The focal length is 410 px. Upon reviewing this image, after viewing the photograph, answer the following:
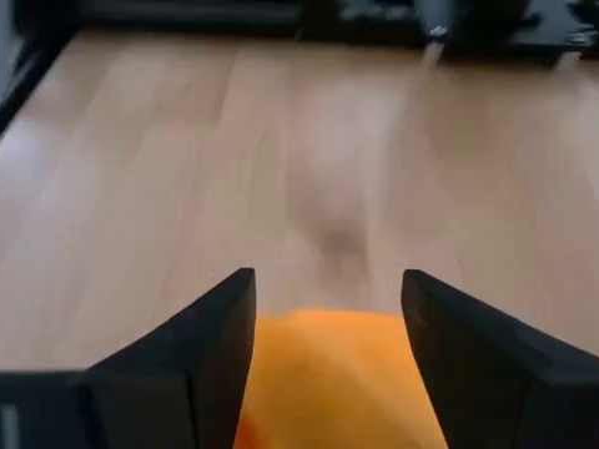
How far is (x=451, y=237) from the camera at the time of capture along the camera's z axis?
0.222 meters

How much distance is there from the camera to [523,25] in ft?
1.082

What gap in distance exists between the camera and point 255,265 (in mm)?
208

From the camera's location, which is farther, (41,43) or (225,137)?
(41,43)

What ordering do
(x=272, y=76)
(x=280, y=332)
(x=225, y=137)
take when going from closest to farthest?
(x=280, y=332) → (x=225, y=137) → (x=272, y=76)

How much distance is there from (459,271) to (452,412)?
13.8 cm

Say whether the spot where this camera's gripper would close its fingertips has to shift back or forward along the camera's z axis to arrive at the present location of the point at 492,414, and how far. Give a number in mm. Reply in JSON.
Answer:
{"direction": "back", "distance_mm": 40}

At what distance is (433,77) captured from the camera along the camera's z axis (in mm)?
320

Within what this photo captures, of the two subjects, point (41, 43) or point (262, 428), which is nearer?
point (262, 428)

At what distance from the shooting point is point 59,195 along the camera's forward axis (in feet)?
0.761

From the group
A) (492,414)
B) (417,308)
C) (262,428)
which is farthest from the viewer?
(262,428)

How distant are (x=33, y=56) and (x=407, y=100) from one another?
291mm

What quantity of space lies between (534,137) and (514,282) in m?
0.126

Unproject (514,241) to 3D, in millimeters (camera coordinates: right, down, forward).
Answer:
(118, 9, 223)

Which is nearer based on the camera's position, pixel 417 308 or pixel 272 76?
pixel 417 308

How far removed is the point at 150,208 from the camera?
0.228 meters

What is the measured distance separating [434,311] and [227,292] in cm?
4.5

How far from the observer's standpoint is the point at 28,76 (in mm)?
299

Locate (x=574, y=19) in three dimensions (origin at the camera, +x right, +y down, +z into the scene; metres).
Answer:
(0.233, -0.174, 0.343)

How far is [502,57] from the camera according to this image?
0.341 metres

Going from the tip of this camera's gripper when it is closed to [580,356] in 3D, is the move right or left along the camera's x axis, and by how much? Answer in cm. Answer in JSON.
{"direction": "right", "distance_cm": 3.6}

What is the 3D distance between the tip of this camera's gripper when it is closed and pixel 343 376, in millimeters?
65

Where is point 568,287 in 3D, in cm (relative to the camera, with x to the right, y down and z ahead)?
(13.6, 3.2, 20.5)

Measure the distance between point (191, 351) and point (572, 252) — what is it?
0.226 meters

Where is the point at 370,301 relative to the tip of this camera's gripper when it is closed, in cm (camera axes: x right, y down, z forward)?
(2.4, 1.8, 8.7)

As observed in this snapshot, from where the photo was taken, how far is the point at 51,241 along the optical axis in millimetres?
212

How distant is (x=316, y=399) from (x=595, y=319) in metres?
0.144
